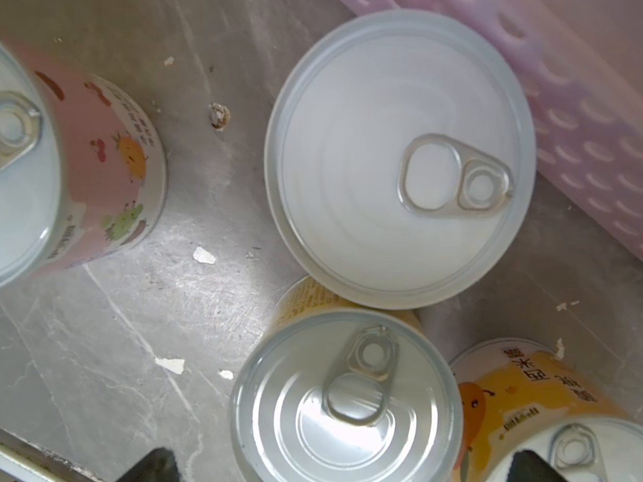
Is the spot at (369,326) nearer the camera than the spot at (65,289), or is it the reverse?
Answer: It looks like the spot at (369,326) is nearer.
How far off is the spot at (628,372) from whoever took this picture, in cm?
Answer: 16.8 cm.
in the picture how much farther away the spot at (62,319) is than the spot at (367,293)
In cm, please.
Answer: About 7.0 cm further away.
